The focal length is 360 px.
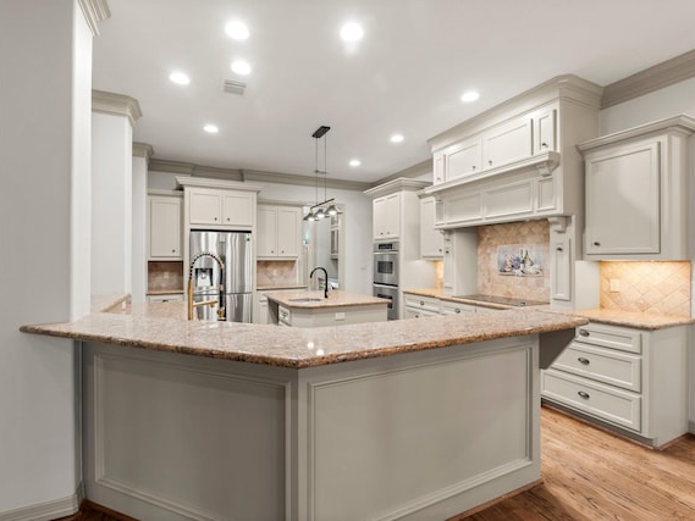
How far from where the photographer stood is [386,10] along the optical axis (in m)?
2.22

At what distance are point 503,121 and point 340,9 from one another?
2129mm

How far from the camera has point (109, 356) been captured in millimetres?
1682

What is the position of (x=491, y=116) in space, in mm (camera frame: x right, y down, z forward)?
(1474, -1480, 3697)

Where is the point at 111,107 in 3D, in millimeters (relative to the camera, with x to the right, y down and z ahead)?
(-2198, -1422, 3245)

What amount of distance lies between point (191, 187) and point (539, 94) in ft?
14.4

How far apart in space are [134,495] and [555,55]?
12.7 ft

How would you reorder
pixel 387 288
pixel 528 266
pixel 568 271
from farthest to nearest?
pixel 387 288 > pixel 528 266 > pixel 568 271

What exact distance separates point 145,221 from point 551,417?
205 inches

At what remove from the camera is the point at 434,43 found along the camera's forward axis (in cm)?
256

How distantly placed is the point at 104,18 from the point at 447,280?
13.3 ft

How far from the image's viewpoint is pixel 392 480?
1588 millimetres

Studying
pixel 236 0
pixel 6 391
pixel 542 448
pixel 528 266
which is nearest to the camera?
pixel 6 391

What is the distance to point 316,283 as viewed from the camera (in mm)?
6798

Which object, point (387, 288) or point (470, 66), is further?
point (387, 288)

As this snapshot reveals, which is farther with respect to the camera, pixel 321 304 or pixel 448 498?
pixel 321 304

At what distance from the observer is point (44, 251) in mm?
1658

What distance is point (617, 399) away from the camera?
106 inches

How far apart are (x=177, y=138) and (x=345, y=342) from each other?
13.7ft

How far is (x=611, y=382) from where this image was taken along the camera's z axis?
2.73 metres

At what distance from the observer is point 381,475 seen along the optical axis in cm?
156

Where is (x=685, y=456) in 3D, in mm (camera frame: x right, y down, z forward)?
(2256, 1313, 2445)

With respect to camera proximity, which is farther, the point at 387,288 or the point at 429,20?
the point at 387,288
